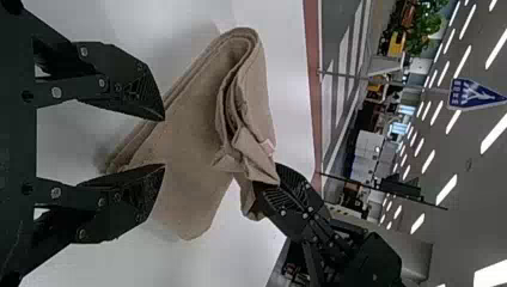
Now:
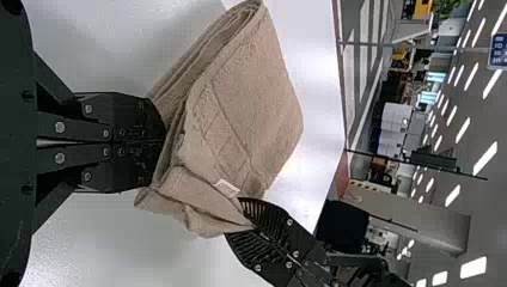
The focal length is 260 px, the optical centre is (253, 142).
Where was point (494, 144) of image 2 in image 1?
[454, 176]
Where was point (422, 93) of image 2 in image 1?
[394, 124]
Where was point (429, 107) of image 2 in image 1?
[400, 137]
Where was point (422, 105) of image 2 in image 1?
[394, 135]
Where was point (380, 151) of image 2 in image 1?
[353, 176]
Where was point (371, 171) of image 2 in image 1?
[343, 195]
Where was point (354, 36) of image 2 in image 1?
[333, 67]
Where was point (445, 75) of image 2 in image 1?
[414, 109]
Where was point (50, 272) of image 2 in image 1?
[47, 273]
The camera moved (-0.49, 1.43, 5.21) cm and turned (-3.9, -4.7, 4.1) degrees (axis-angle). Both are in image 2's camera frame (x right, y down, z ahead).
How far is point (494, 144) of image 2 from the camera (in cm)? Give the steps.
In image 1: (454, 176)
Lens distortion: small
Corrected for the turn = (454, 176) rotated by (3.9, 4.7, -4.1) degrees = (491, 144)
Disparity in x = 491 - 494 = -3 px, too small to triangulate
Depth ≈ 499.6 cm
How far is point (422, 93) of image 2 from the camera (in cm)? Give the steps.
In image 1: (394, 124)
Lens distortion: small
Corrected for the turn = (394, 124) rotated by (3.9, 4.7, -4.1) degrees = (422, 93)
Disparity in x = 422 - 422 = 0 px, too small to triangulate
Depth ≈ 835.0 cm
